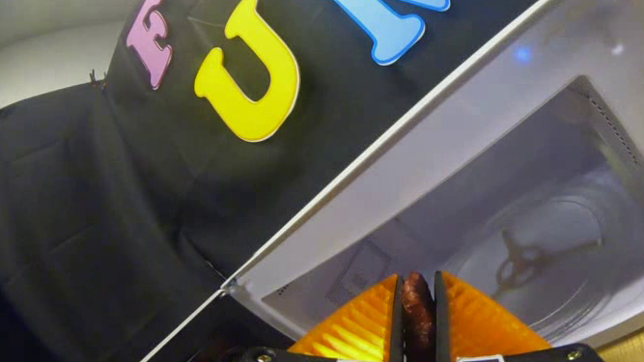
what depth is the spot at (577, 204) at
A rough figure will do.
about 23 centimetres

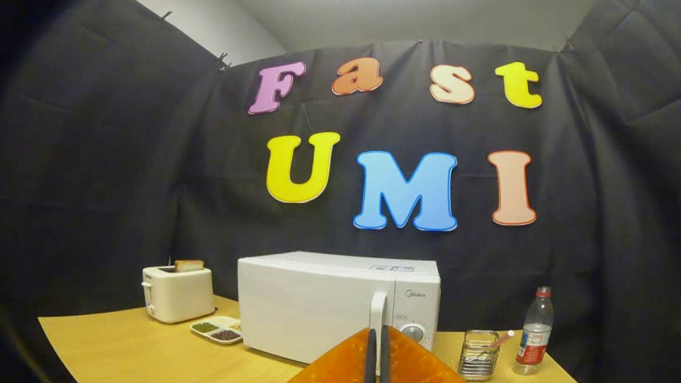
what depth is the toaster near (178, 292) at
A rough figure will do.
about 58 centimetres

